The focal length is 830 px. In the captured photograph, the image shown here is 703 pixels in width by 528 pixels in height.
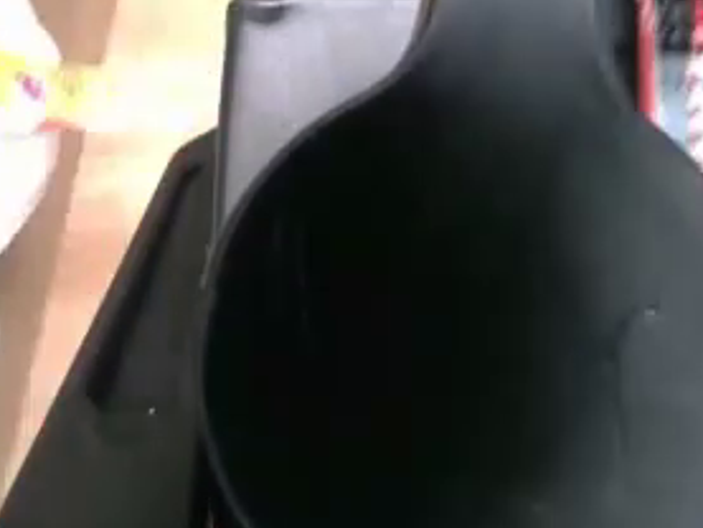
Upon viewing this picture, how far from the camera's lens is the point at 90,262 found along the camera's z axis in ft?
2.005

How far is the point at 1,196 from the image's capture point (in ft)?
1.523

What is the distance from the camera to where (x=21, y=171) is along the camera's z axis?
18.58 inches

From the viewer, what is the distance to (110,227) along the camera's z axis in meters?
0.617

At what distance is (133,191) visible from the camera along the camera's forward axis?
627 mm

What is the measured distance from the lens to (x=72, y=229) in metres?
0.622

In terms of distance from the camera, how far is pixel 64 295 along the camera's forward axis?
0.604 meters

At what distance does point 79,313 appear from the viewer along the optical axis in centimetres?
60.7
